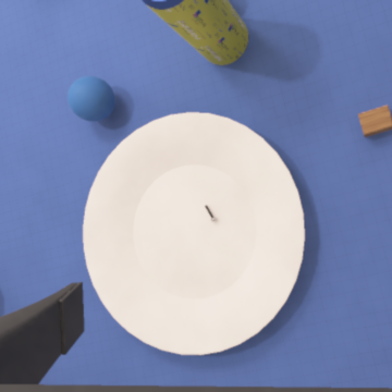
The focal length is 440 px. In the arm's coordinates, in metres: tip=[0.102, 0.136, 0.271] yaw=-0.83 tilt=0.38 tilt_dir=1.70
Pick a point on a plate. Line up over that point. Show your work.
Plate: pixel (175, 240)
Where the gripper would land: (335, 252)
Gap right in the image ~ -0.165 m
Gap up in the image ~ 0.006 m
Image right, in the arm's axes = (cos(yaw), sin(yaw)) = (cos(-0.83), sin(-0.83)) = (0.675, -0.738)
Image up, in the arm's axes = (-sin(yaw), cos(yaw)) = (0.738, 0.675)
Move = gap right * image right + gap up * image up = -0.165 * (0.675, -0.738) + 0.006 * (0.738, 0.675) = (-0.107, 0.126) m
New position = tip + move = (0.102, 0.136) + (-0.107, 0.126) = (-0.005, 0.262) m
Distance to move = sqrt((-0.107)**2 + 0.126**2) = 0.165 m
Lined up before the move (within 0.02 m)? 0.165 >= 0.02, so no
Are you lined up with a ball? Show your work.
Ball: pixel (92, 98)
Where the gripper would land: (335, 252)
Gap right in the image ~ -0.245 m
Gap up in the image ~ 0.150 m
Image right, in the arm's axes = (cos(yaw), sin(yaw)) = (cos(-0.83), sin(-0.83)) = (0.675, -0.738)
Image up, in the arm's axes = (-sin(yaw), cos(yaw)) = (0.738, 0.675)
Move = gap right * image right + gap up * image up = -0.245 * (0.675, -0.738) + 0.150 * (0.738, 0.675) = (-0.055, 0.282) m
New position = tip + move = (0.102, 0.136) + (-0.055, 0.282) = (0.047, 0.418) m
Distance to move = sqrt((-0.055)**2 + 0.282**2) = 0.287 m
Lined up (within 0.02 m)? 0.287 >= 0.02, so no
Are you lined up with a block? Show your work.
Block: pixel (376, 121)
Where the gripper would land: (335, 252)
Gap right in the image ~ 0.037 m
Gap up in the image ~ 0.119 m
Image right, in the arm's axes = (cos(yaw), sin(yaw)) = (cos(-0.83), sin(-0.83)) = (0.675, -0.738)
Image up, in the arm's axes = (-sin(yaw), cos(yaw)) = (0.738, 0.675)
Move = gap right * image right + gap up * image up = 0.037 * (0.675, -0.738) + 0.119 * (0.738, 0.675) = (0.113, 0.053) m
New position = tip + move = (0.102, 0.136) + (0.113, 0.053) = (0.215, 0.189) m
Distance to move = sqrt(0.113**2 + 0.053**2) = 0.125 m
Lined up (within 0.02 m)? 0.125 >= 0.02, so no
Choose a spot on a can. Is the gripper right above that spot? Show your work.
Can: pixel (206, 26)
Where the gripper would land: (335, 252)
Gap right in the image ~ -0.101 m
Gap up in the image ~ 0.192 m
Image right, in the arm's axes = (cos(yaw), sin(yaw)) = (cos(-0.83), sin(-0.83)) = (0.675, -0.738)
Image up, in the arm's axes = (-sin(yaw), cos(yaw)) = (0.738, 0.675)
Move = gap right * image right + gap up * image up = -0.101 * (0.675, -0.738) + 0.192 * (0.738, 0.675) = (0.074, 0.204) m
New position = tip + move = (0.102, 0.136) + (0.074, 0.204) = (0.176, 0.340) m
Distance to move = sqrt(0.074**2 + 0.204**2) = 0.217 m
Lined up (within 0.02 m)? 0.217 >= 0.02, so no
